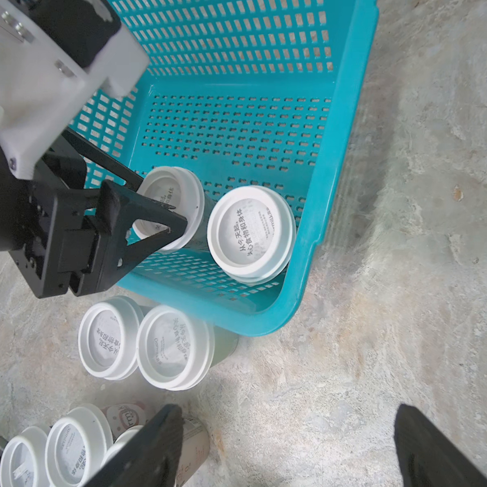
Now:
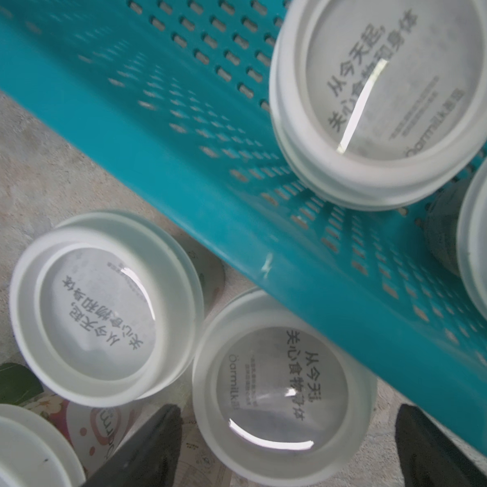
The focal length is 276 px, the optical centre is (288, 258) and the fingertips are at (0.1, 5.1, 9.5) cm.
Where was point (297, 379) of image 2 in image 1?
[178, 337]
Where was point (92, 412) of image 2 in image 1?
[120, 412]
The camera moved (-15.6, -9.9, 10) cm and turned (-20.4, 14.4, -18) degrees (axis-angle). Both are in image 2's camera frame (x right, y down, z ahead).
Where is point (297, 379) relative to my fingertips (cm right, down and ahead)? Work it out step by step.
Same point in image 1: (178, 337)
Lens distortion: small
With the camera's turn undone = (178, 337) rotated by (20.4, -14.4, 18) degrees = (83, 187)
Disparity in x = 83 - 297 = -214 px
Pixels from centre = 83 - 288 = -205 px
Depth = (focal length · move right - pixels from centre · move ahead) / disparity = (276 · (-15.6) - (-205) · 10) / (-214) = (-4305.6 - (-2050)) / (-214) = -2255.6 / (-214) = 10.5 cm
Right of the camera ≈ 0.3 cm
Down from the camera ≈ 4.3 cm
Offset = (right, down, depth) - fingertips = (0.3, 4.3, 10.5) - (0.1, 5.1, 9.5) = (0.2, -0.8, 1.0) cm
Between the fingers? maybe
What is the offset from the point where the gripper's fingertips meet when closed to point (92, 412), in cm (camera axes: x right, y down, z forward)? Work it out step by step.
Same point in image 1: (120, 412)
Lens distortion: small
With the camera's turn undone = (120, 412) rotated by (20.4, -14.4, 18) degrees = (-1, 247)
Disparity in y = 247 - 412 = -165 px
Pixels from centre = 247 - 258 = -11 px
Depth = (focal length · move down - pixels from centre · move ahead) / disparity = (276 · (-9.9) - (-11) · 10) / (-165) = (-2732.4 - (-110)) / (-165) = -2622.4 / (-165) = 15.9 cm
Right of the camera ≈ -11.3 cm
Down from the camera ≈ 8.3 cm
Offset = (right, down, depth) - fingertips = (-11.3, 8.3, 15.9) - (0.1, 5.1, 9.5) = (-11.4, 3.2, 6.4) cm
Between the fingers? no
